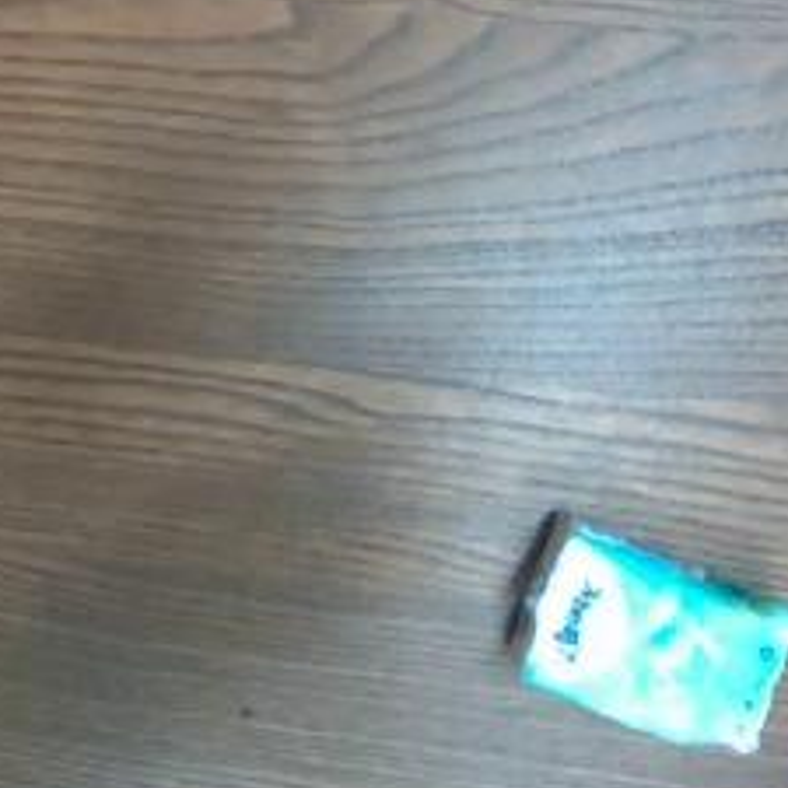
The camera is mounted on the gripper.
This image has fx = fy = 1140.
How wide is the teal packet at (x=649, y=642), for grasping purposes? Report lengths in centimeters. approximately 4.9 centimeters
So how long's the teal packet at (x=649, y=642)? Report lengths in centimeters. approximately 7.7 centimeters
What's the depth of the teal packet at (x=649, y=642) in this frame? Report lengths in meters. approximately 0.343 meters
